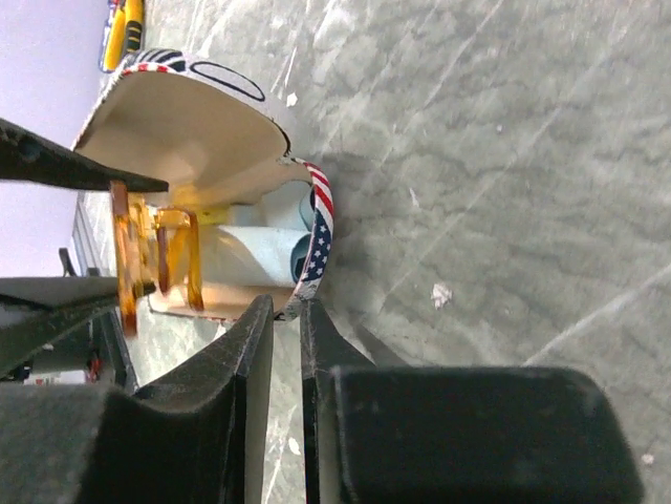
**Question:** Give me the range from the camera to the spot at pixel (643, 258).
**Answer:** About 3.5in

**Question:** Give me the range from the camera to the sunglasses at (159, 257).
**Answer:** About 7.3in

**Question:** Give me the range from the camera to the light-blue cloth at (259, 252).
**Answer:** About 7.0in

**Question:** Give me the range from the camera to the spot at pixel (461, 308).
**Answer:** About 4.8in

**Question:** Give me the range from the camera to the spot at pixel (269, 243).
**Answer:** About 6.9in

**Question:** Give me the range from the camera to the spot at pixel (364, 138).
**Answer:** About 6.1in

